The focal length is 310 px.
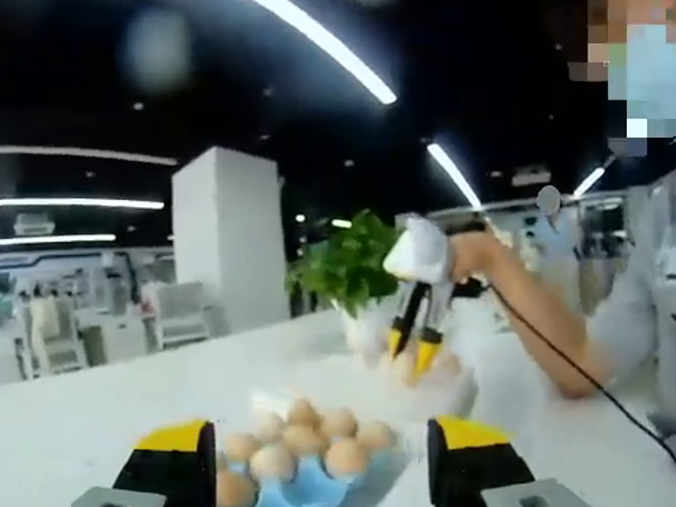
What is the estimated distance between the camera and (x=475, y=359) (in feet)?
1.860

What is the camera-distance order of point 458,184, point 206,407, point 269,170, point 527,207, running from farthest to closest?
point 458,184, point 527,207, point 269,170, point 206,407

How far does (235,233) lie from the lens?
342.4cm

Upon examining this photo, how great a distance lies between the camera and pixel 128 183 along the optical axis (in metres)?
3.655

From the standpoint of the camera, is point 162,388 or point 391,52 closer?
point 162,388

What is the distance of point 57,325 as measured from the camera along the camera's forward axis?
1.323 m

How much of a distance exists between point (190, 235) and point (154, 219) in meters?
1.715

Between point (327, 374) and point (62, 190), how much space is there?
15.435ft

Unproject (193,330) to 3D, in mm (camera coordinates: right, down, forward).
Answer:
(-1282, 673, 2470)

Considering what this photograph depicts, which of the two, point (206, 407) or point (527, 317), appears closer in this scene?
point (527, 317)

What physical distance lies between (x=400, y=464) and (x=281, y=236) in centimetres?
377.5

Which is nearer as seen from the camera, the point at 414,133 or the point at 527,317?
the point at 527,317

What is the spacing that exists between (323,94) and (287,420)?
11.166ft

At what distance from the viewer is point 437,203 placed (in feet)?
17.809

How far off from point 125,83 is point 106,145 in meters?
1.086

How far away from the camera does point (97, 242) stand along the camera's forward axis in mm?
3771

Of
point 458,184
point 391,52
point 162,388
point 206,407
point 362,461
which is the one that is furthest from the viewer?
point 458,184

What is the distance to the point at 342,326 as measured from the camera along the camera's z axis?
1.173 meters

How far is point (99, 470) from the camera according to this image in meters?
0.212

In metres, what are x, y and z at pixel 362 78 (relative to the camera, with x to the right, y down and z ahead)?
(0.240, -1.548, 2.429)

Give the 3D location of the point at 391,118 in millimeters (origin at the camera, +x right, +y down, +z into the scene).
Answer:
(708, -1754, 3699)

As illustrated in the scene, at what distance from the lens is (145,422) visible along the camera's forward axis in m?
0.366

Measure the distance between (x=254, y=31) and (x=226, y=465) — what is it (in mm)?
2792
